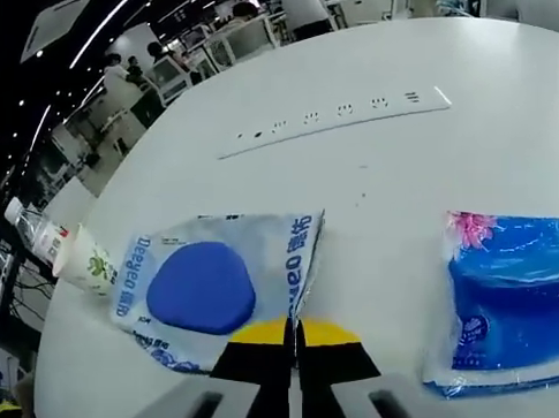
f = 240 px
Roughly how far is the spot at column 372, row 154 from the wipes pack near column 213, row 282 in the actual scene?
roughly 166 mm
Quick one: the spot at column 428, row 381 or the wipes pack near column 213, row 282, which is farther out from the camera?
the wipes pack near column 213, row 282
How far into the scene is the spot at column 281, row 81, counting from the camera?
roughly 419 mm
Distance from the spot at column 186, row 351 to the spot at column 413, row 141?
roughly 252 mm
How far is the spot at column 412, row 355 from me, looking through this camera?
roughly 95 mm
